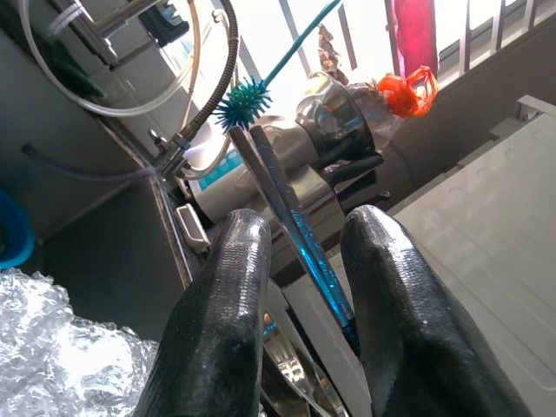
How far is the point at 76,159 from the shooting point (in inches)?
21.01

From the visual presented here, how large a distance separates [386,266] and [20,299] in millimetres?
134

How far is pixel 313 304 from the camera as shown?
79.0 cm

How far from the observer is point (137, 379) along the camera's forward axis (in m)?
0.16

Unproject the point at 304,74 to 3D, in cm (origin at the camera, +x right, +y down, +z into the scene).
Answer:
(4.6, -27.0, 69.5)

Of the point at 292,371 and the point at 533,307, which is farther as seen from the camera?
the point at 533,307

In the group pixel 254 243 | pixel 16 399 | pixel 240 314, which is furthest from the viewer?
pixel 16 399

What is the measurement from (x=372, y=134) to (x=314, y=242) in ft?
1.71

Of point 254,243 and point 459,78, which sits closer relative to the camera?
point 254,243

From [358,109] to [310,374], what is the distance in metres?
0.42

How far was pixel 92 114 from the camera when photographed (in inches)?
19.88

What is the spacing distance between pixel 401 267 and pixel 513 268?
0.75m

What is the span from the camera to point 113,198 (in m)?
0.58

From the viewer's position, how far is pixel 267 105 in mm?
518

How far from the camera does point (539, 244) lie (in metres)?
0.68

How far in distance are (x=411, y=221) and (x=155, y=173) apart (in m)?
0.56

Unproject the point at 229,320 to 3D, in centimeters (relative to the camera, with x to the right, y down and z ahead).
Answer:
(-0.9, 1.9, 5.9)

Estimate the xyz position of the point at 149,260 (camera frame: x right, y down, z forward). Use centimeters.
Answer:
(-17.7, 6.9, 47.0)

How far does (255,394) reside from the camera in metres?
0.06

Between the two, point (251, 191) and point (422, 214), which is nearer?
point (251, 191)

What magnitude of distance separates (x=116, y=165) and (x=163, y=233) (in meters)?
0.17

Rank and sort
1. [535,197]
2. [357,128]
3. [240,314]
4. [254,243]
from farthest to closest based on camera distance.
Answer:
[535,197] > [357,128] > [254,243] > [240,314]

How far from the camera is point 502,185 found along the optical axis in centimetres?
76.8
